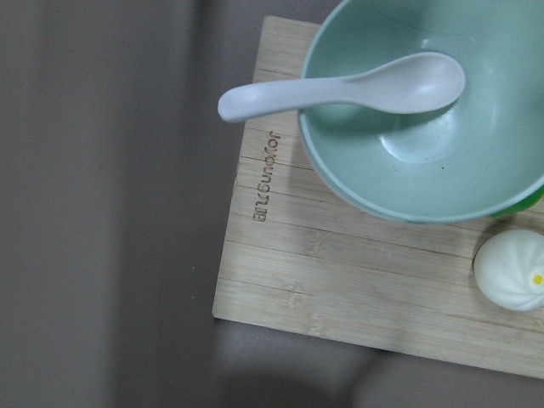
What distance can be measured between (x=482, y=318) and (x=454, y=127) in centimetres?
16.7

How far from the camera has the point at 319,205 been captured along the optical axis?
314 millimetres

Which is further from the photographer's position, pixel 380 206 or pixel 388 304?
pixel 388 304

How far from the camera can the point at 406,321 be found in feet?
1.053

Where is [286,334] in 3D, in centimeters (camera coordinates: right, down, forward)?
(1.2, 11.0, 32.9)

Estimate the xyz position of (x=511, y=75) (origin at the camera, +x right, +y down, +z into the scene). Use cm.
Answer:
(13.9, -7.4, 22.8)

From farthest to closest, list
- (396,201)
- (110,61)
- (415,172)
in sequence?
(110,61) > (415,172) > (396,201)

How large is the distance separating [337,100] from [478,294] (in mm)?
209

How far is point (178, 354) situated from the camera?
1.096 feet

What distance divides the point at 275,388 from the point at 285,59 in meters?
0.269

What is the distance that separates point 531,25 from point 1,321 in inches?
17.36

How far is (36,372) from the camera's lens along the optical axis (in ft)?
1.116

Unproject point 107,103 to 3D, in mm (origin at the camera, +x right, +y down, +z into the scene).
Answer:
(-135, -81, 319)

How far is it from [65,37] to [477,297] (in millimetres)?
393

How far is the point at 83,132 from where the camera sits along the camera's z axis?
322 millimetres

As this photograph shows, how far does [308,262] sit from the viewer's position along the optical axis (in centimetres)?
31.9

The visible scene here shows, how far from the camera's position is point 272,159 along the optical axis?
31.2cm

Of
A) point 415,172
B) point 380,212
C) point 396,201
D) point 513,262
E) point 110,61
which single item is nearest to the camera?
point 380,212

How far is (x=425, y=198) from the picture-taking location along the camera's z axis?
0.230 metres

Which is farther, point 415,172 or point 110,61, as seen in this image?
point 110,61

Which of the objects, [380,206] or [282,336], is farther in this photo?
[282,336]

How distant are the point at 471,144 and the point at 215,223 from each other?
0.195 metres

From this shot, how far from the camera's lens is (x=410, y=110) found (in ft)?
0.795
